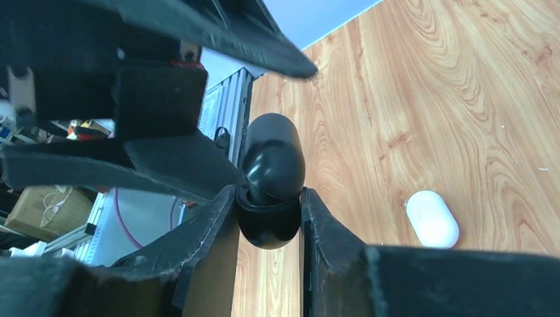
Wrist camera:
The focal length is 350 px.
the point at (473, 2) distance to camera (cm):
49.2
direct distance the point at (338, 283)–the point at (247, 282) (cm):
48.4
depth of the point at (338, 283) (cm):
4.6
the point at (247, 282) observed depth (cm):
49.9
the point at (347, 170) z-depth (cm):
48.6
